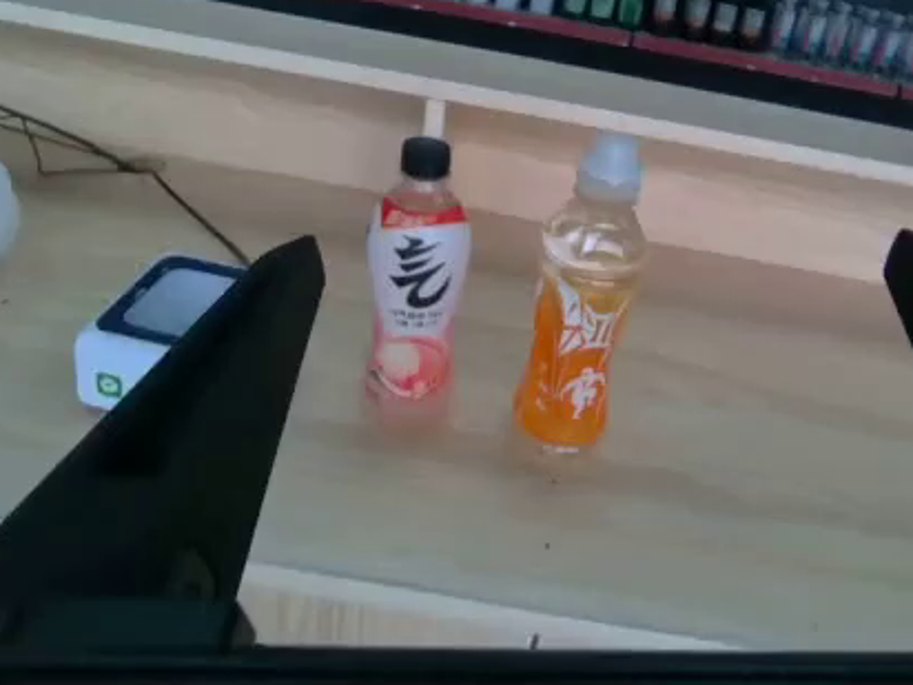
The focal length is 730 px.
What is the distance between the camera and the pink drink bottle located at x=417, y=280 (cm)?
40.9 centimeters.
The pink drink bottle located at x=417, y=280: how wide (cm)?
5.5 centimeters.
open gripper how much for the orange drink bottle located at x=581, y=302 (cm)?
5.4 centimeters.
